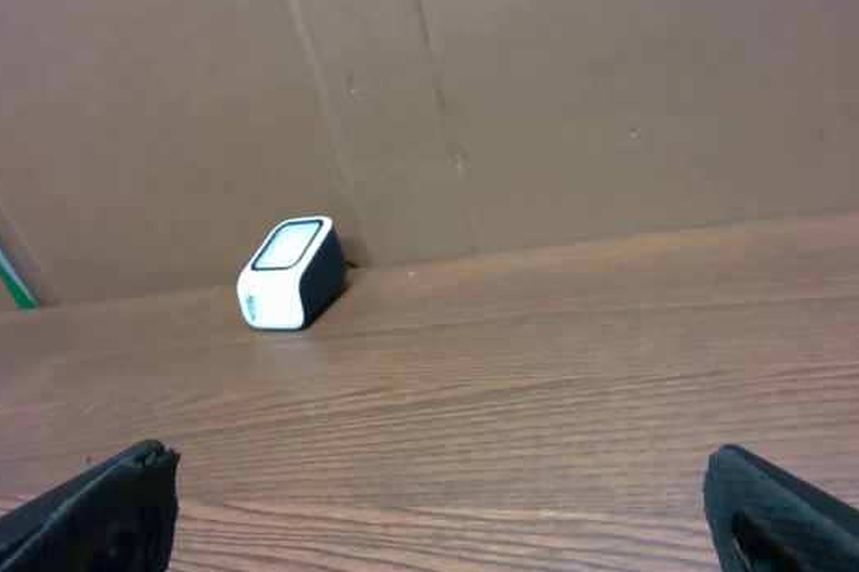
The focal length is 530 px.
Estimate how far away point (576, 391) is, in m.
0.386
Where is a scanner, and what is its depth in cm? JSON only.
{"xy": [289, 274], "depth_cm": 56.8}
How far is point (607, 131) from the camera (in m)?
0.556
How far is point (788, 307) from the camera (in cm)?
41.6
